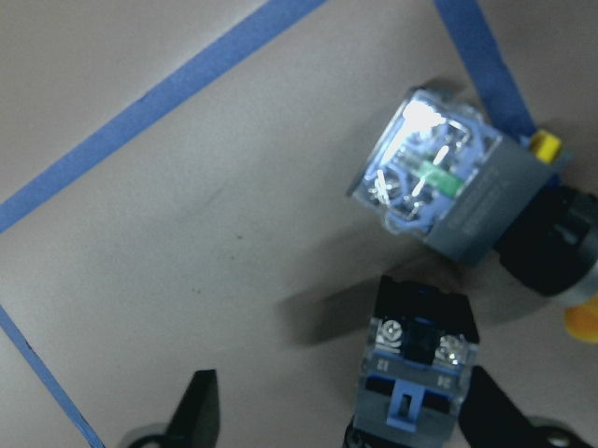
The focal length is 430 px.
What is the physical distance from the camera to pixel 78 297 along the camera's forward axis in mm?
198

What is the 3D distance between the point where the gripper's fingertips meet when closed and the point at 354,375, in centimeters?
1.6

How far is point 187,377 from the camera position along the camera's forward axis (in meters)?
0.197

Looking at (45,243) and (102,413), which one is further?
(102,413)

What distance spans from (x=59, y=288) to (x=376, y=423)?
0.506ft

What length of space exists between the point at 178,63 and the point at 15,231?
0.114 m

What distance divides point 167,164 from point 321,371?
0.103 metres

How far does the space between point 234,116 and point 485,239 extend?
0.091 meters

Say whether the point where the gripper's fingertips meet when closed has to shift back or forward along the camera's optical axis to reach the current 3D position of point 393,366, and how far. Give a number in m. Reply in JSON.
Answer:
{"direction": "back", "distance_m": 0.037}

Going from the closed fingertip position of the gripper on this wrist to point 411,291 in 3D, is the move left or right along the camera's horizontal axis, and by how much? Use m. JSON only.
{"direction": "right", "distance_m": 0.023}

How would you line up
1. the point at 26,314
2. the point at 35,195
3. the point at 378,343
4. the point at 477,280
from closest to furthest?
1. the point at 378,343
2. the point at 477,280
3. the point at 35,195
4. the point at 26,314

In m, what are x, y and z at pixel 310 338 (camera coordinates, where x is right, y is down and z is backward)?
(0.004, 0.045, -0.173)

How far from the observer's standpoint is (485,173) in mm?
108

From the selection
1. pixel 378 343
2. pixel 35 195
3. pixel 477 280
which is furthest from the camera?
pixel 35 195

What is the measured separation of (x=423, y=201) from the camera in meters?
0.115

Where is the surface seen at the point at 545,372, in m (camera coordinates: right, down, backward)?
(0.086, 0.052, -0.153)

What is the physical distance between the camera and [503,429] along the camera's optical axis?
4.42 inches

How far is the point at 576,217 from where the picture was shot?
0.106m

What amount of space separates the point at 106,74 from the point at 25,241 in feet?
0.295

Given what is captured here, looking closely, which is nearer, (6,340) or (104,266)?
(104,266)

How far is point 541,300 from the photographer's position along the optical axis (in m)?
0.145

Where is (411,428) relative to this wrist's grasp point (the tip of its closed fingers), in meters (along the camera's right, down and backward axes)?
(0.019, 0.001, 0.035)

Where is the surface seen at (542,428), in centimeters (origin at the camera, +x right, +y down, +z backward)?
(5.9, 5.0, -10.6)

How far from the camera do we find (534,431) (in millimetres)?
105

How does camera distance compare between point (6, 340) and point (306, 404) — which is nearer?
point (306, 404)

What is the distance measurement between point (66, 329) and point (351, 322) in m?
0.139

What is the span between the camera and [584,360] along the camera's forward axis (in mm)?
147
